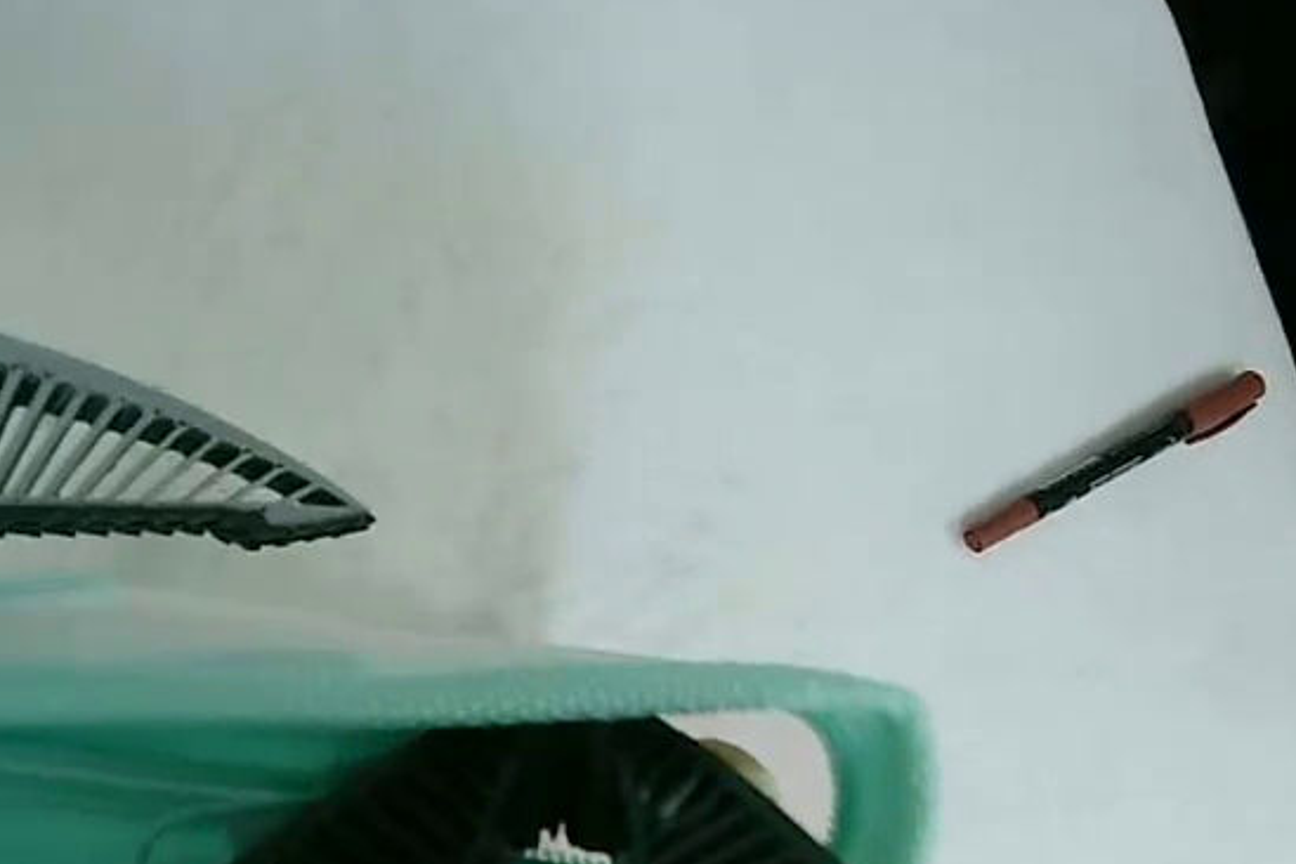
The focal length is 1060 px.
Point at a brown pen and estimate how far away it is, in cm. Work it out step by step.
Pixel: (1224, 404)
Endpoints: (972, 549), (1263, 383)
Apparent size = √((1263 − 972)² + (549 − 383)²) = 335 px
Actual size ≈ 9.0 cm
Depth = focal length × actual size / apparent size = 1060 × 9.0 / 335 = 28.5 cm
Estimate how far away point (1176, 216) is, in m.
0.280
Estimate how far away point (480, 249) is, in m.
0.255
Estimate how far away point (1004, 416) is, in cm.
28.1
